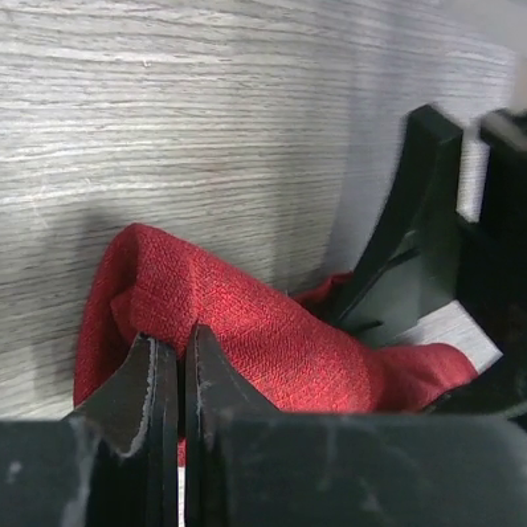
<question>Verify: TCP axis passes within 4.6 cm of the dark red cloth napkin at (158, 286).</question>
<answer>Yep</answer>
